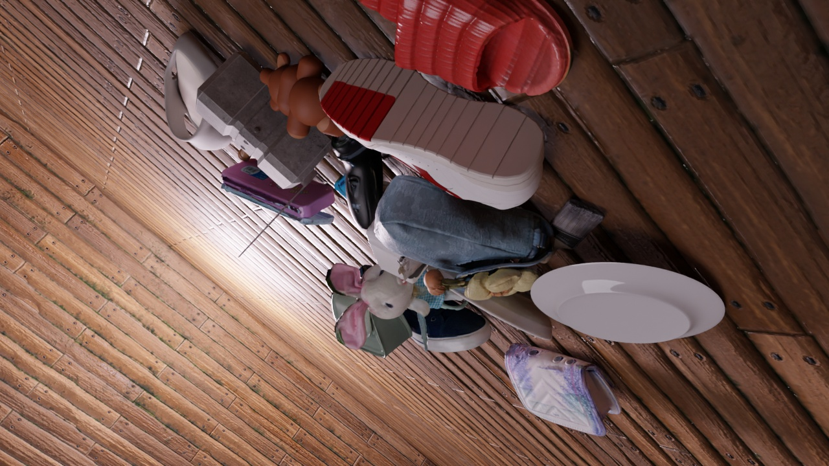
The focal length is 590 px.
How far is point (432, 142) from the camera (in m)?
0.541
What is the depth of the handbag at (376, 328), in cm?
96.0
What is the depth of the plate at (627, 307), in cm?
61.5
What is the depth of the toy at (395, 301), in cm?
84.2
